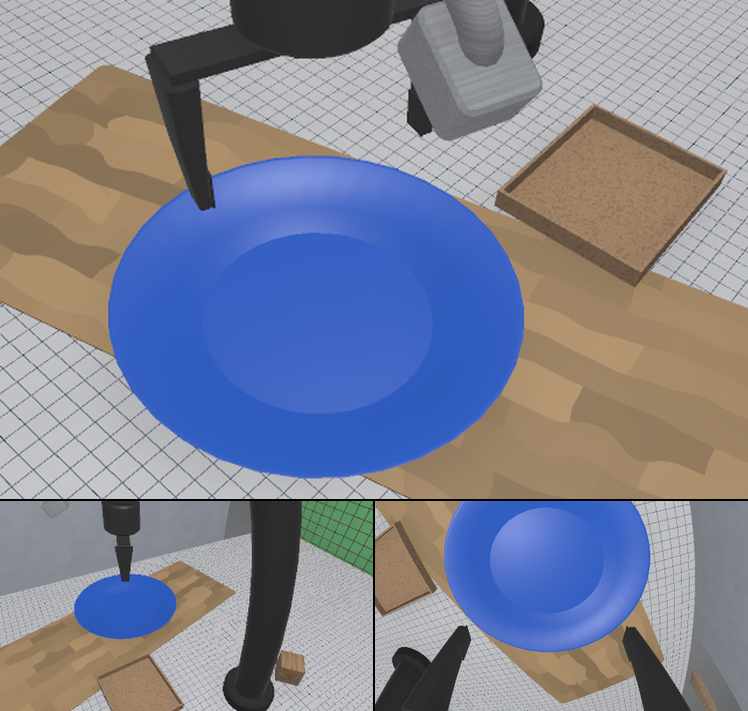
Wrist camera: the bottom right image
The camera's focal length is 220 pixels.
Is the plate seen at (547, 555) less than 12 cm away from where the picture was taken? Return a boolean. false
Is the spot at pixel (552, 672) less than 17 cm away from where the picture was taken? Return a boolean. false
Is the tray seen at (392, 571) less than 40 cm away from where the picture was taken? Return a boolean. true
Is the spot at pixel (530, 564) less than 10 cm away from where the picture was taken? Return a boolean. false
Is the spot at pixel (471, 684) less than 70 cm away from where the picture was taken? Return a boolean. true
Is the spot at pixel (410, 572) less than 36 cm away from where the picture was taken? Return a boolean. true
